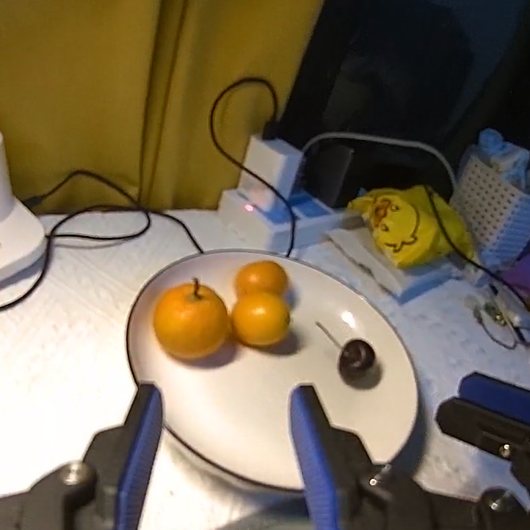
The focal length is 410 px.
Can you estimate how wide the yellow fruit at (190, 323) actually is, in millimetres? 41 millimeters
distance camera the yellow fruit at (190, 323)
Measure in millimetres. 218 millimeters
